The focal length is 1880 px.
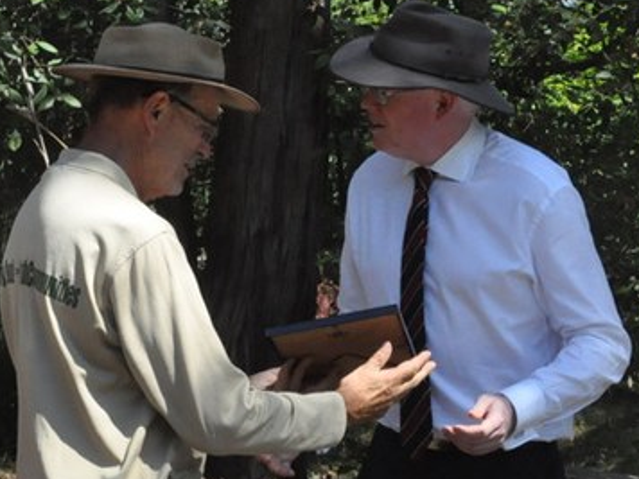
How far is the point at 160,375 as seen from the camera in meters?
3.39

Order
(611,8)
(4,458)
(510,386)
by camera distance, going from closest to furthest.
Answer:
1. (510,386)
2. (611,8)
3. (4,458)

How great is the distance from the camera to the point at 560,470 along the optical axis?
13.9 feet

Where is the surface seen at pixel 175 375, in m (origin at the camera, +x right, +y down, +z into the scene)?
(-0.26, 0.25, 3.38)

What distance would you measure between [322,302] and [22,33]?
1636 millimetres

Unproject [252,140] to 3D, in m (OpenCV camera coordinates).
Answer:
(-0.30, -0.45, 8.48)

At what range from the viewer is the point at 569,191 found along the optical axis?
4.15 metres

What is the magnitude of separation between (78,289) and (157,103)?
0.44 metres

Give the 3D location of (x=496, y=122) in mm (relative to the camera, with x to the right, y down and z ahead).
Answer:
(788, -521, 8384)

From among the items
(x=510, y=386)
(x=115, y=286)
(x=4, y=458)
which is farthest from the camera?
(x=4, y=458)

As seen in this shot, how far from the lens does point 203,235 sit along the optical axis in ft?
29.0

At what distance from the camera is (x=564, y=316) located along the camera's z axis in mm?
4079

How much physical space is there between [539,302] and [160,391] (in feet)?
3.54

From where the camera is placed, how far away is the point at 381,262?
4.29 meters

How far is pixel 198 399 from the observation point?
3390 mm

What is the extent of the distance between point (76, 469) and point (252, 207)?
516cm

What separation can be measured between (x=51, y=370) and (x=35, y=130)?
168 inches

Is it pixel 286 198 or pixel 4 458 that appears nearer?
pixel 286 198

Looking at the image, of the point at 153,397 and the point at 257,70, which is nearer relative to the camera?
the point at 153,397

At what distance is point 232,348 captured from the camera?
8.52 metres

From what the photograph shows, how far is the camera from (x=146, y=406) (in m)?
3.48

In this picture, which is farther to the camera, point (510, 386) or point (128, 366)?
point (510, 386)

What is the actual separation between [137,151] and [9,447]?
22.7 feet
